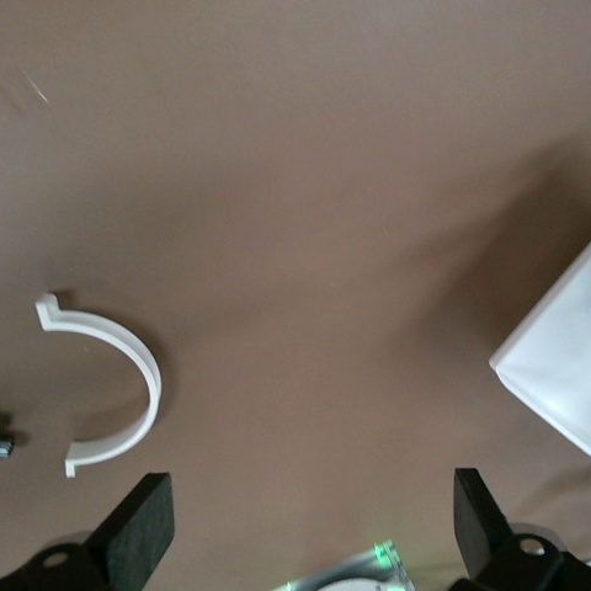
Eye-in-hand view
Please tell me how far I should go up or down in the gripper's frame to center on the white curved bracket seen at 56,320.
Up 23 mm.
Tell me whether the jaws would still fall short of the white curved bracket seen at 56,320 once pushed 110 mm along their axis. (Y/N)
Y.
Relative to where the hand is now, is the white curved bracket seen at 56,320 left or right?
Left.
